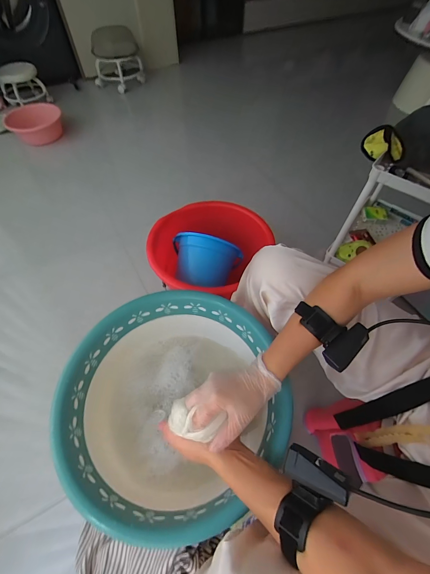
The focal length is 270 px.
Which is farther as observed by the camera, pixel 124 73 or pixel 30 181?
pixel 124 73

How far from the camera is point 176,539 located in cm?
34.5

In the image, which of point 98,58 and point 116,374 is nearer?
point 116,374

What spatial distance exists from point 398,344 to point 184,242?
562mm

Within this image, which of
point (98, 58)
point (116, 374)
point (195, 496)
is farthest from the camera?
point (98, 58)

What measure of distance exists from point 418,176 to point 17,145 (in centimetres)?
184.7

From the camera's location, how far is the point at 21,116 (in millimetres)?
1562

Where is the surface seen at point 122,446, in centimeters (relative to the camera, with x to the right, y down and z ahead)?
(-16.5, 28.6, 48.9)

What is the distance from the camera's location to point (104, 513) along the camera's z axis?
0.357m

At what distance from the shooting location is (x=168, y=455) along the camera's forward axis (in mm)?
468

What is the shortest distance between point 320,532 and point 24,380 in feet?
6.043

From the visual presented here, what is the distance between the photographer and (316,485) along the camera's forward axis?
299mm

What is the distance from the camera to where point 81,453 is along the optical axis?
0.416 metres

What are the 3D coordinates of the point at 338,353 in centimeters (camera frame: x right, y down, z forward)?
(17.4, 9.4, 38.5)

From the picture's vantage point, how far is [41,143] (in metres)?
1.559

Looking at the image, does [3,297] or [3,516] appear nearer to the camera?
[3,516]

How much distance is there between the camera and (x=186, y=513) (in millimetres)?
382

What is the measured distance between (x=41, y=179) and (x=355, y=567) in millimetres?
2017

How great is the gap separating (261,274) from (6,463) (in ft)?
4.875

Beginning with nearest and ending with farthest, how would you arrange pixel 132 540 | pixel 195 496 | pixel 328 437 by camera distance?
pixel 132 540 → pixel 195 496 → pixel 328 437

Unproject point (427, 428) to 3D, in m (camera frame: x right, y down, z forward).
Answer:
(0.296, 0.197, 0.379)

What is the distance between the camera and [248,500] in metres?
0.328

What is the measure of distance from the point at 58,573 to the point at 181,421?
130.6cm
